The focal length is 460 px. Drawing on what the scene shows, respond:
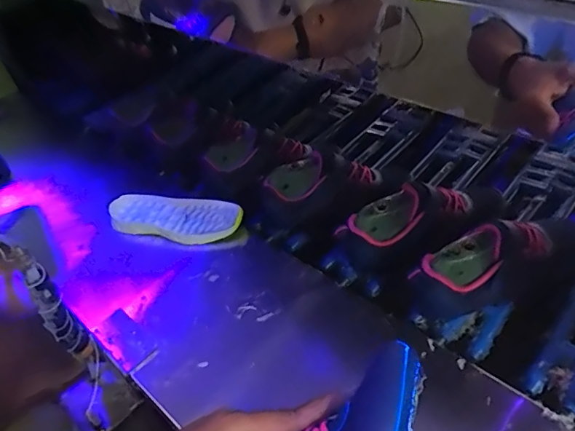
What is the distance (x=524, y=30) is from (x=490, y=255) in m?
0.415

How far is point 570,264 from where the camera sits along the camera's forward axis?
23.04 inches

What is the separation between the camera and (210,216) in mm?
687

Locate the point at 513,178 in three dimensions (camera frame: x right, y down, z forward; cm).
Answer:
(35.0, -5.7, 71.1)

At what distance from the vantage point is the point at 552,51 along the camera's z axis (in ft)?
2.408

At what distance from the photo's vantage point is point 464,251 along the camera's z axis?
0.507 metres

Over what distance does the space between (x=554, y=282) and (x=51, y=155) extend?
37.48 inches

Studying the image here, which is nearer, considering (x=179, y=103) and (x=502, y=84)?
(x=502, y=84)

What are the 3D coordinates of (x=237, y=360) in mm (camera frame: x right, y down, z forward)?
(-56, 164, 519)

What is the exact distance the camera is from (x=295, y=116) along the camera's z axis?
1.002 meters

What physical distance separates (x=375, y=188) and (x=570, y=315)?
29.2 centimetres

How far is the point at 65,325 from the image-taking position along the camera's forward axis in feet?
1.631

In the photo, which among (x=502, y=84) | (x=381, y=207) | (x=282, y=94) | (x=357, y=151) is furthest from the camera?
(x=282, y=94)

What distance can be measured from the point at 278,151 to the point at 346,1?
0.491m

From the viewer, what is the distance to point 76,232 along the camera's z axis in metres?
0.704

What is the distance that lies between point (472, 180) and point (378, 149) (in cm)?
17.4

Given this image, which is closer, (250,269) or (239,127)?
(250,269)

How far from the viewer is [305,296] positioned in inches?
22.71

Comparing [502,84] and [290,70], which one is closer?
[502,84]

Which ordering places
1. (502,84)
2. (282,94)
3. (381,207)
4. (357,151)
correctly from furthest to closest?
(282,94) > (357,151) > (502,84) > (381,207)

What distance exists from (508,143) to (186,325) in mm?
581

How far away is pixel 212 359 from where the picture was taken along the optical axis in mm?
520

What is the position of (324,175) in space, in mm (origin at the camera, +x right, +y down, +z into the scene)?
(54, -58, 656)
